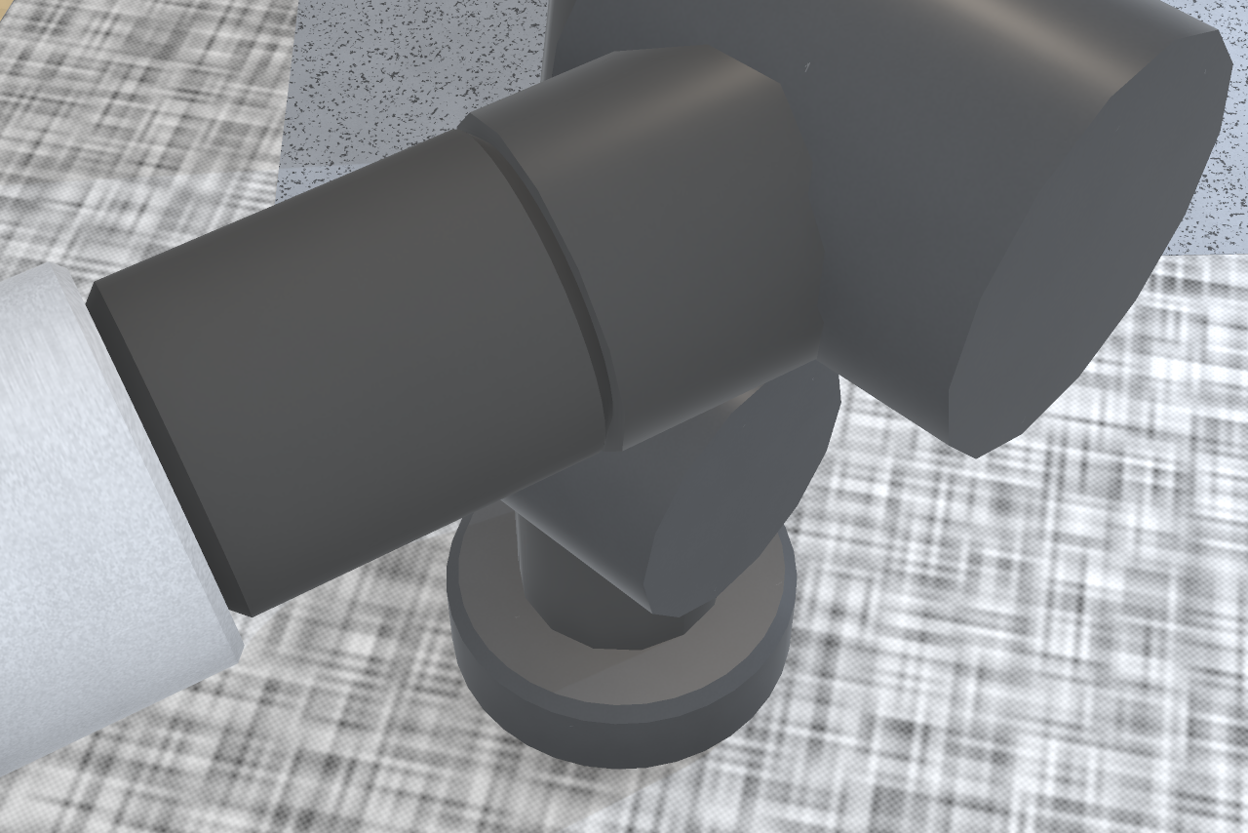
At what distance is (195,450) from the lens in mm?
297

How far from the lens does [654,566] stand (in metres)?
0.513

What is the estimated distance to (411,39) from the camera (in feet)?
2.699

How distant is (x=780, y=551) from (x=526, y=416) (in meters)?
0.310

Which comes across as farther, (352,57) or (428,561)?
(352,57)

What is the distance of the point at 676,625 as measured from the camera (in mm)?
590

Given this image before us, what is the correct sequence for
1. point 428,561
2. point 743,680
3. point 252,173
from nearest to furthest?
1. point 743,680
2. point 428,561
3. point 252,173

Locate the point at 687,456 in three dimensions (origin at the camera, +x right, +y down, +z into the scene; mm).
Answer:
(16, 10, 497)

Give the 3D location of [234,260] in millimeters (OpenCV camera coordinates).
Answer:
(-61, -24, 310)

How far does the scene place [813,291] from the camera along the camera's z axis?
0.327 metres

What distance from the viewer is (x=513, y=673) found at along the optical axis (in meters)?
0.588

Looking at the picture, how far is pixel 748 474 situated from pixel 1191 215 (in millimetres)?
310

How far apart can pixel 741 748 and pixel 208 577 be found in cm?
33.7

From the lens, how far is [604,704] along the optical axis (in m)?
0.581

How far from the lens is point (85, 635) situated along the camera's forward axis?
0.293 meters

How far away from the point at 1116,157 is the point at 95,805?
401 millimetres

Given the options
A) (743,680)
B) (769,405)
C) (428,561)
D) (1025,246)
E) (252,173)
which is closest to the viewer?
(1025,246)

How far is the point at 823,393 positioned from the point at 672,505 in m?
0.064

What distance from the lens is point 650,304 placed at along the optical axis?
31.5 cm

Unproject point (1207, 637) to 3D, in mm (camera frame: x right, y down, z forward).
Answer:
(189, 71, 637)

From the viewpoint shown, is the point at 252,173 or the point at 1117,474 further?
the point at 252,173

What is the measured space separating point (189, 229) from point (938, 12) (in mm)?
487

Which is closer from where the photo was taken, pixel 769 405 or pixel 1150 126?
pixel 1150 126
